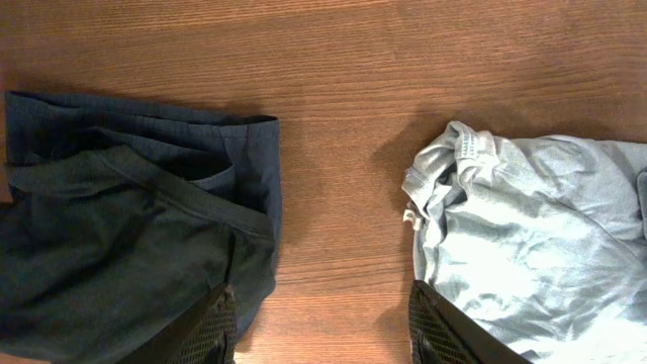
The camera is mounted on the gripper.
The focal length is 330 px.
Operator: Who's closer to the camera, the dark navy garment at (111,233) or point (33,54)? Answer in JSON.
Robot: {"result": "dark navy garment at (111,233)"}
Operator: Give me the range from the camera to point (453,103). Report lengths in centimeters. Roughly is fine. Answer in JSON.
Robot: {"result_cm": 31}
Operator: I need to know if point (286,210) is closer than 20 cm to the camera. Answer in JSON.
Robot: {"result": false}
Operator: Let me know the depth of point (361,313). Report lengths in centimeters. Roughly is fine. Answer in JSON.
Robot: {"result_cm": 34}
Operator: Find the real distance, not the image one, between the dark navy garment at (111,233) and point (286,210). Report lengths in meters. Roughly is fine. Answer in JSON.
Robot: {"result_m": 0.15}
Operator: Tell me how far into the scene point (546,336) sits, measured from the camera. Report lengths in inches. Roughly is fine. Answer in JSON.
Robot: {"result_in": 12}
